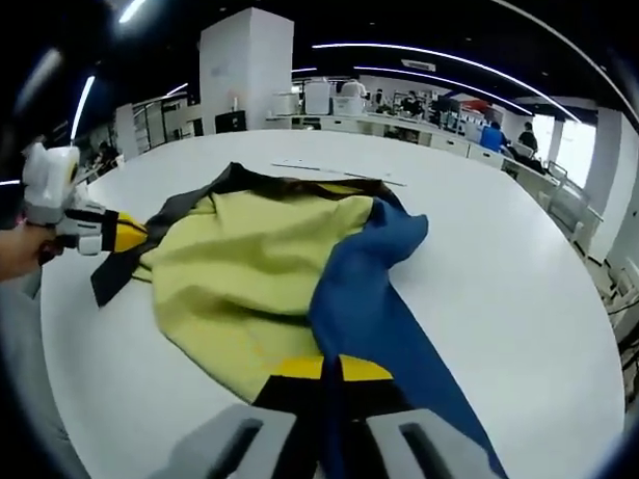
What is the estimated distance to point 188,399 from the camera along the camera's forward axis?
0.303 ft

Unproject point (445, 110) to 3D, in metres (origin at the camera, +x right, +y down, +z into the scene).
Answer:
(2.860, -3.051, 3.834)

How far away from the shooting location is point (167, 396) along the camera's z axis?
3.53 inches

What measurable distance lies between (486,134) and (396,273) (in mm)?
2449

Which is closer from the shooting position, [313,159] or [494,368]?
[494,368]

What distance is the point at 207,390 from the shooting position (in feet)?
0.330

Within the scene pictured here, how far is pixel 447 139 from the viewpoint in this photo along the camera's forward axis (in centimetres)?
169.0

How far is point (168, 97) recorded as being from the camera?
3.780m

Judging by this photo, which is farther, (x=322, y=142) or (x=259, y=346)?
(x=322, y=142)

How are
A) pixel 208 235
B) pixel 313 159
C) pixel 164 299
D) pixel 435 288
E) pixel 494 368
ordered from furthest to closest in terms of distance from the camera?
1. pixel 313 159
2. pixel 208 235
3. pixel 435 288
4. pixel 164 299
5. pixel 494 368

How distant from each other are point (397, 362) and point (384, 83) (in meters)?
6.608

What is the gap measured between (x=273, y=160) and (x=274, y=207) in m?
0.268

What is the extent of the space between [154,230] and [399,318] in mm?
308

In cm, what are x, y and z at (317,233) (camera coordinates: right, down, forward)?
(-0.2, -0.6, 22.2)

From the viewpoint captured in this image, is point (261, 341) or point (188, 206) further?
point (188, 206)

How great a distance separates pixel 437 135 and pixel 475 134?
2.200 ft

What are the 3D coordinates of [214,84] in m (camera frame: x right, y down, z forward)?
(-1.311, -1.942, 1.993)

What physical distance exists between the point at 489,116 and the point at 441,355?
5.288 meters

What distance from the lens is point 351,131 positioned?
2.004 m

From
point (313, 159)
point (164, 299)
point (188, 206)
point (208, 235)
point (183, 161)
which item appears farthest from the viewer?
point (183, 161)

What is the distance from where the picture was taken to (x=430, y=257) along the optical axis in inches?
8.31

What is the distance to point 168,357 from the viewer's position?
4.49 inches

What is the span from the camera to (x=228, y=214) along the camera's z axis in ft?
0.868
